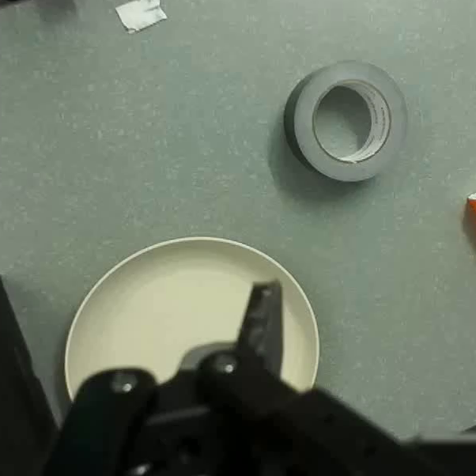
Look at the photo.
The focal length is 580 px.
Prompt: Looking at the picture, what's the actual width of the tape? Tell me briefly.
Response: 12.0 centimetres

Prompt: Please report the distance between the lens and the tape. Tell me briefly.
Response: Estimated at 56.2 centimetres.

